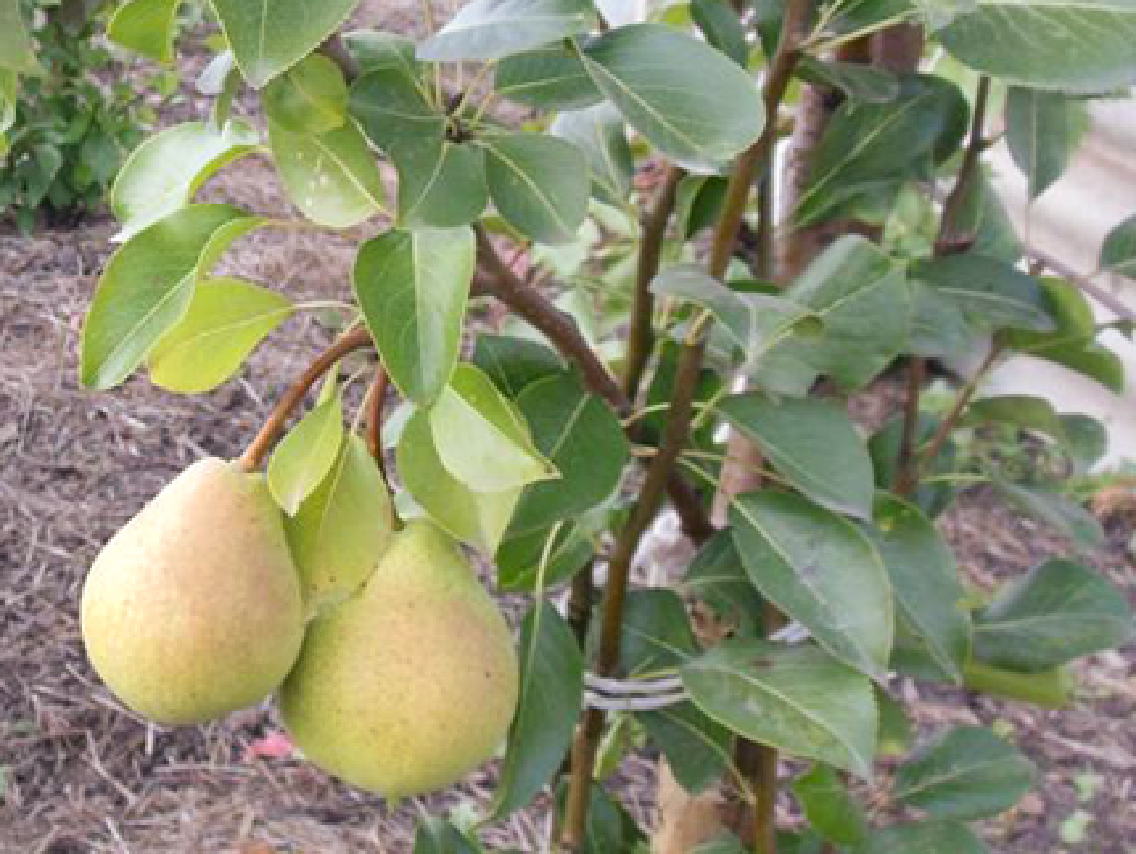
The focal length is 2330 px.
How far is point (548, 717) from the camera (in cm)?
82.6
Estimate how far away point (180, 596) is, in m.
0.745
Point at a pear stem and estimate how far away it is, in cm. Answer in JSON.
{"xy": [299, 395], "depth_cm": 75.3}
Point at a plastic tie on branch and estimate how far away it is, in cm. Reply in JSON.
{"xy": [659, 686], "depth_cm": 88.4}
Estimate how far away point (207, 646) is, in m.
0.740
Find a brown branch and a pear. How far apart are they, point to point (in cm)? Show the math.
Brown branch: pixel (645, 281), depth ≈ 82.9 cm
Pear: pixel (405, 672), depth ≈ 76.3 cm
Gap in the image plane ≈ 15.9 cm
Depth gap = 82.9 - 76.3 = 6.6 cm
Straight-line distance = sqrt(gap in the image plane^2 + depth gap^2) = sqrt(15.9^2 + 6.6^2) = 17.2 cm
